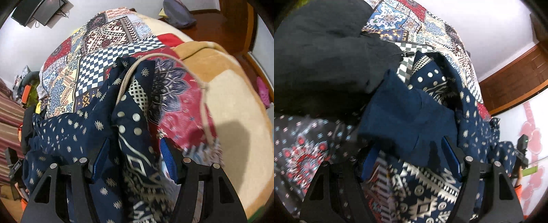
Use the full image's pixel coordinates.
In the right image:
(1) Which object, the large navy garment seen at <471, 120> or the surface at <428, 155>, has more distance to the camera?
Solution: The large navy garment seen at <471, 120>
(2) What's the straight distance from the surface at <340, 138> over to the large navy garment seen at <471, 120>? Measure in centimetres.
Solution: 21.4 cm
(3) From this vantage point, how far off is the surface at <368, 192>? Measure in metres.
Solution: 0.090 m
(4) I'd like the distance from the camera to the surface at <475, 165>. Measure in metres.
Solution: 0.061 m
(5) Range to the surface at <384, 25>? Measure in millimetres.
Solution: 282 mm
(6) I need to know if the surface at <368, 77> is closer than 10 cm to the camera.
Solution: Yes
